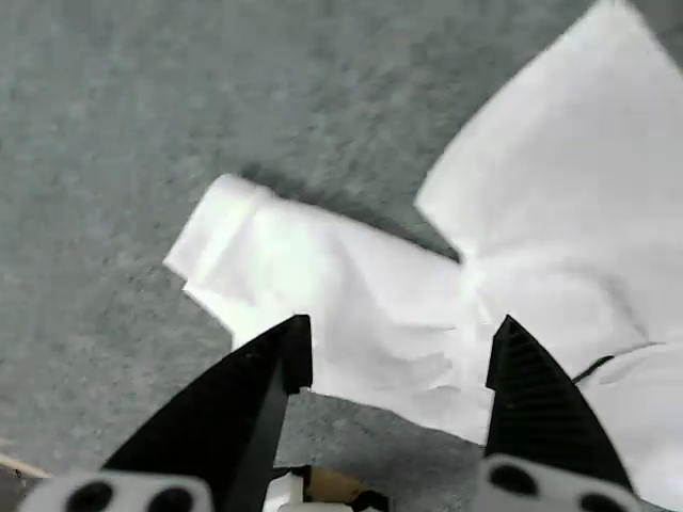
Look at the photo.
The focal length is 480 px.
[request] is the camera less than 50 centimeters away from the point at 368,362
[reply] yep
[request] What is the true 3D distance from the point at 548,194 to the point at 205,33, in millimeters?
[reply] 150 millimeters
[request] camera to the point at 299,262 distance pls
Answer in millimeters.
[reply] 209 millimeters
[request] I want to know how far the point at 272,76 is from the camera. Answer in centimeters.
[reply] 18.6 centimeters
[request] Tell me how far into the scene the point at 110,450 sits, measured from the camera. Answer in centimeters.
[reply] 26.5 centimeters
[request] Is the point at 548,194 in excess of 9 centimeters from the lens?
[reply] yep
